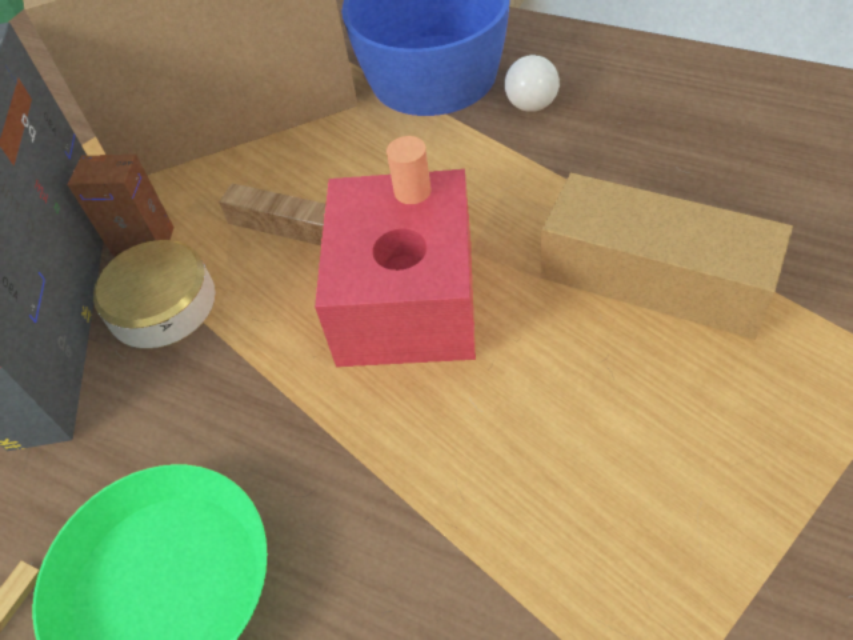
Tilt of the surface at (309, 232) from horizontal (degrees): 90
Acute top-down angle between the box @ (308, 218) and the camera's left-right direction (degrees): 21
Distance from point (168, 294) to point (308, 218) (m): 0.12
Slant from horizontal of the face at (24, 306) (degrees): 90
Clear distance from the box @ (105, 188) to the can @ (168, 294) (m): 0.01
